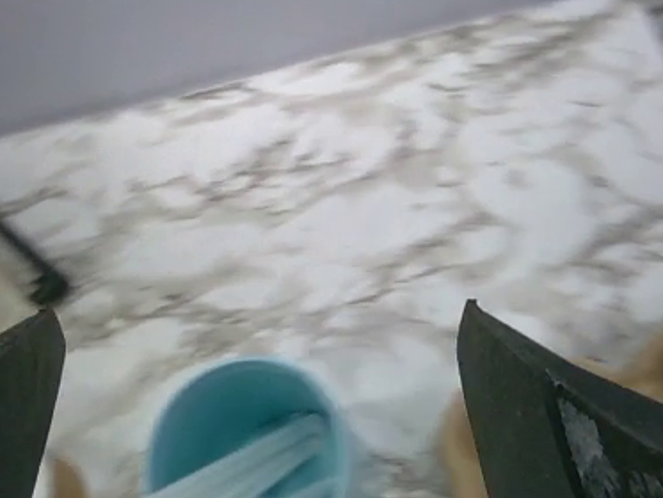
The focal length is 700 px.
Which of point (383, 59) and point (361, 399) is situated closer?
point (361, 399)

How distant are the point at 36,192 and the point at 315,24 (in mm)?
295

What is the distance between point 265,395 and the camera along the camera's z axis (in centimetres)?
40.7

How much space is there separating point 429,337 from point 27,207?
0.376m

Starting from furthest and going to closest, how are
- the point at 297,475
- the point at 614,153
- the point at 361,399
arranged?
the point at 614,153 → the point at 361,399 → the point at 297,475

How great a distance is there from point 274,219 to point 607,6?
13.22 inches

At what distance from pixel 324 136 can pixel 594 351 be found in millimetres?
270

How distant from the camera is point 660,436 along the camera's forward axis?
8.2 centimetres

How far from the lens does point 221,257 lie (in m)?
0.564

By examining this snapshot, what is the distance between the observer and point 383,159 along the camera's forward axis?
1.891ft

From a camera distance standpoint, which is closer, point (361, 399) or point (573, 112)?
point (361, 399)

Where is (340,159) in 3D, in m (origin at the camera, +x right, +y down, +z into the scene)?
(0.007, -0.075, 0.583)

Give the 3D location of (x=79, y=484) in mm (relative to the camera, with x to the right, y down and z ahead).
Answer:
(-184, 171, 497)

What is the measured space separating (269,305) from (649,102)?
13.27 inches

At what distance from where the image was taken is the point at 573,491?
93 millimetres

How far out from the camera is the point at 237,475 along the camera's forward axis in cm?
38.5

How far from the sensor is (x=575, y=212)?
531 mm

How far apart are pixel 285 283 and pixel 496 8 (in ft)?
1.009

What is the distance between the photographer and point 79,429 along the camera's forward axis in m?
0.525

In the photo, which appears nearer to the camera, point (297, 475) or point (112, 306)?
point (297, 475)

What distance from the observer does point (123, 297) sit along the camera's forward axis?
1.849ft

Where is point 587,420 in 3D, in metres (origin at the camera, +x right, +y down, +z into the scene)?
(0.032, 0.021, 0.089)

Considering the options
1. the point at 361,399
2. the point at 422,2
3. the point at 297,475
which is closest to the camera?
the point at 297,475
